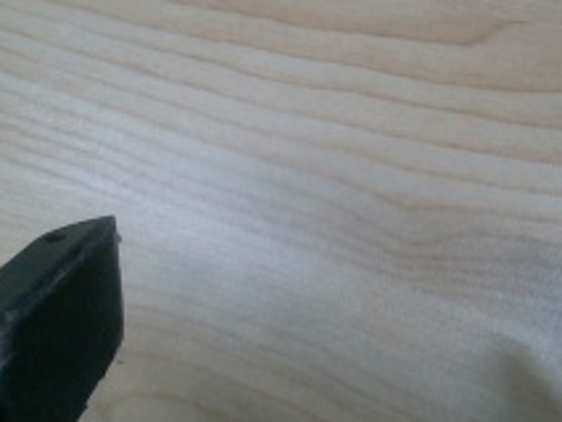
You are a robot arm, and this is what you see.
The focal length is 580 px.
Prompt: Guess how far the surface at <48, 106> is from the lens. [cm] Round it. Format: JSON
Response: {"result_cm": 16}

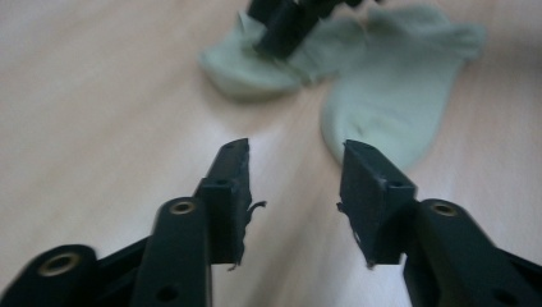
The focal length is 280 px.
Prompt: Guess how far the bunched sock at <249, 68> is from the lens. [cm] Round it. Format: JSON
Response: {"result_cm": 21}

